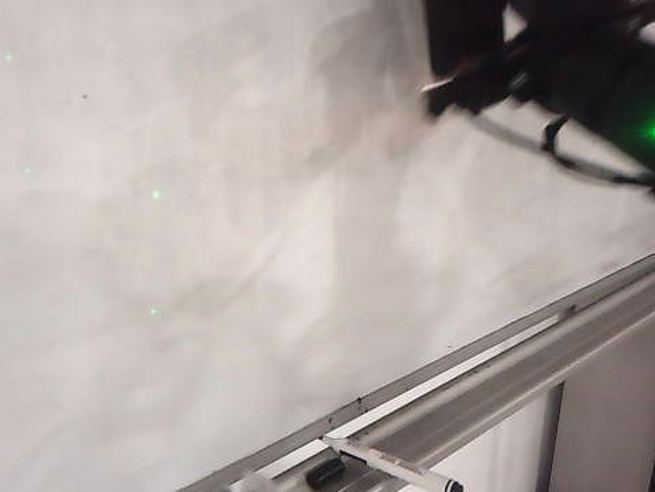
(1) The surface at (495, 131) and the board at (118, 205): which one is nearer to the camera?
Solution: board at (118, 205)
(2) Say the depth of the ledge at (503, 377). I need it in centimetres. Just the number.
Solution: 68.2
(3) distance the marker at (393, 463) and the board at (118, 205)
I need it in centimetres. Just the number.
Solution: 30.5
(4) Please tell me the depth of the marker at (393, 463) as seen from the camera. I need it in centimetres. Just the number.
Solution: 51.0
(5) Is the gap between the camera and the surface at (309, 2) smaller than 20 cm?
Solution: no
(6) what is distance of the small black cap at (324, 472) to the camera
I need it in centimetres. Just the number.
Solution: 52.8
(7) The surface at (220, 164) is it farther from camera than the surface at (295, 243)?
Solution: no
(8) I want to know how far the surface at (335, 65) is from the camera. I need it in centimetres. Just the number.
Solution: 44.6
